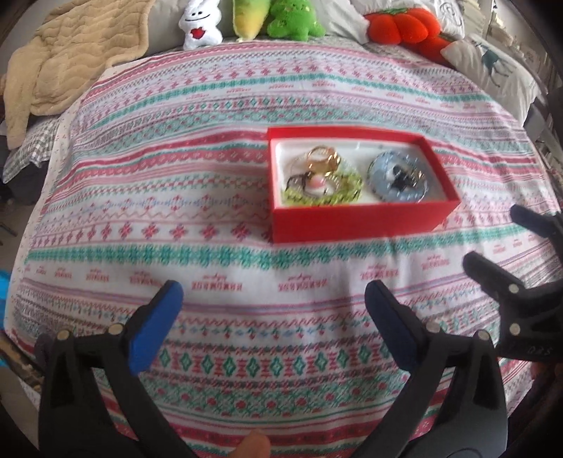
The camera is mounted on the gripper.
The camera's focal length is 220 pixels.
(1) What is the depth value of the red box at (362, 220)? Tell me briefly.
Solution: Somewhere near 0.156 m.
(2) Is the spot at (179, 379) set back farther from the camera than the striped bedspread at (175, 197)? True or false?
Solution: False.
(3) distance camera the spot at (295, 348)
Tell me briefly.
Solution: 0.143 m or so.
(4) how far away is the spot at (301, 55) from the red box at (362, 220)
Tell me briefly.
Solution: 0.346 m
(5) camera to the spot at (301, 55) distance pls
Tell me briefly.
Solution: Estimated at 0.313 m.
